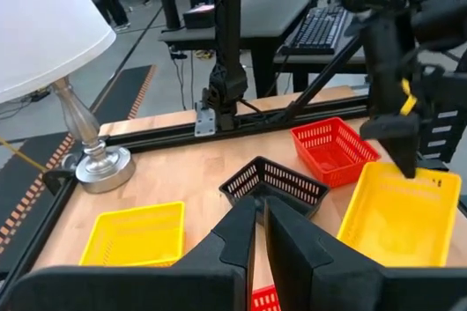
**depth of the yellow basket at (399,219)
Answer in centimetres. Reply in plain English.**
Approximately 39.0 cm.

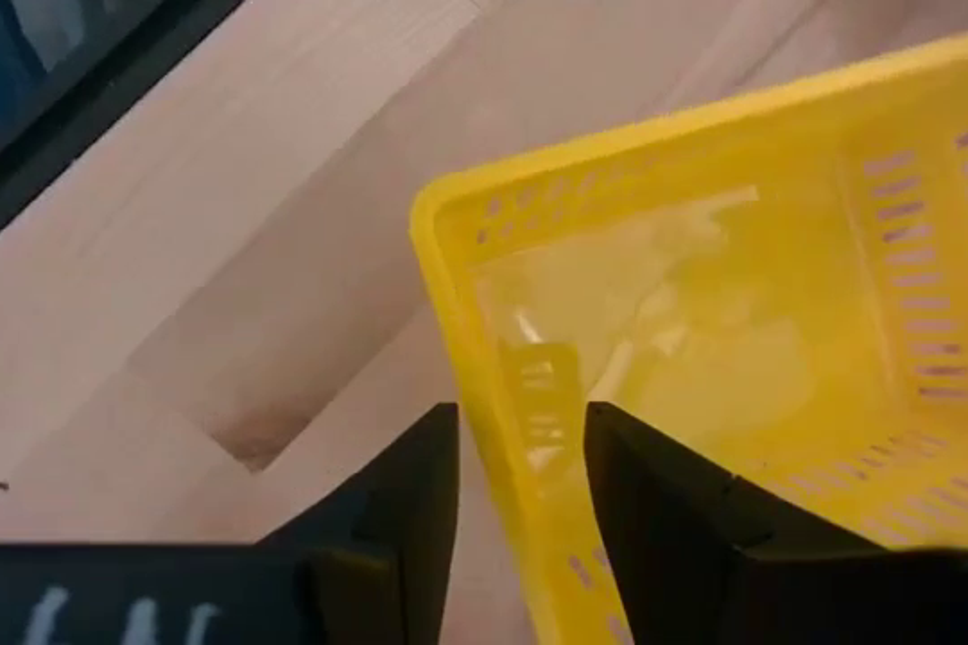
**depth of the yellow basket at (743,267)
Answer in centimetres. Reply in plain English.**
Approximately 17.1 cm.

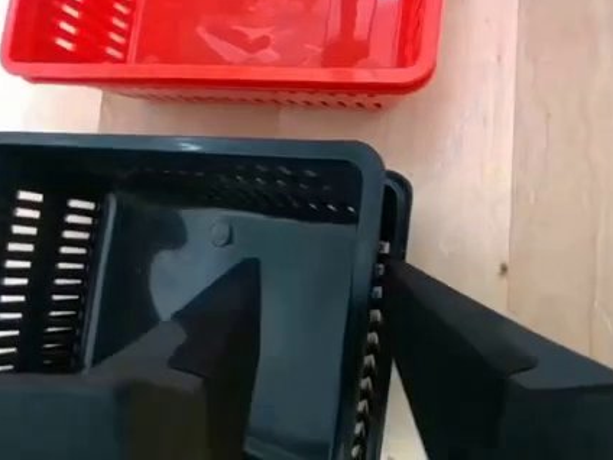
**depth of the red basket at (263,20)
Answer in centimetres. Reply in plain English.**
Approximately 20.4 cm.

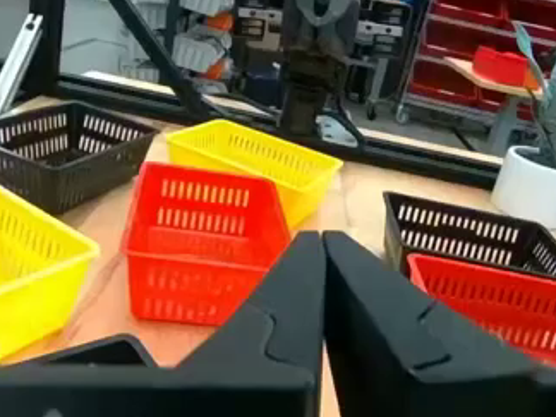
**depth of the black basket at (88,160)
Answer in centimetres. Reply in plain English.**
Approximately 46.2 cm.

